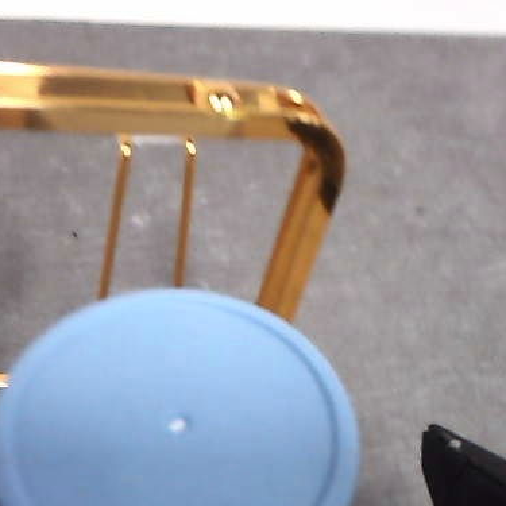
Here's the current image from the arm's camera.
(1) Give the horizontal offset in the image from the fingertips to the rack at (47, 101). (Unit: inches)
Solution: left: 1.2 inches
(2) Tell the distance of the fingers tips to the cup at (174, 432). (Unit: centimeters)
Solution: 3.5 centimeters
